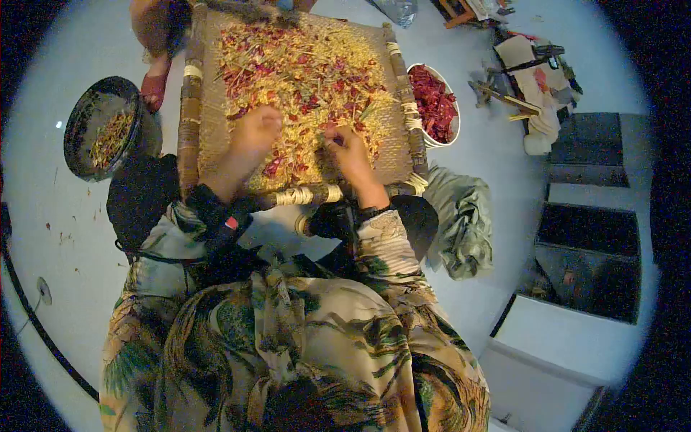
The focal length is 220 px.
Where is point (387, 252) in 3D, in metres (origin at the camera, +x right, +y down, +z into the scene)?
(0.092, 0.064, 0.353)

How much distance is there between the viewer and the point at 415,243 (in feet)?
1.532

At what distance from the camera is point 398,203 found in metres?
0.491

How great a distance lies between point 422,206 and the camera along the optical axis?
48.7 centimetres

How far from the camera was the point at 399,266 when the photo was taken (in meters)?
0.348

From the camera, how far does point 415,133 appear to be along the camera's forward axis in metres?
0.516

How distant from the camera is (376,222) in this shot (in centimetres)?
36.6

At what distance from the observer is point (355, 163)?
1.261 ft

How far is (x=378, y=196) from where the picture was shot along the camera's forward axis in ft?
1.230

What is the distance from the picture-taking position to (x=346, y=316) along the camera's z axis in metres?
0.207

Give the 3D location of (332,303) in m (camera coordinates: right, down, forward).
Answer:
(0.001, 0.095, 0.222)

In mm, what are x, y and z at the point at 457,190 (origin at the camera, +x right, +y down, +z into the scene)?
(555, -105, 857)
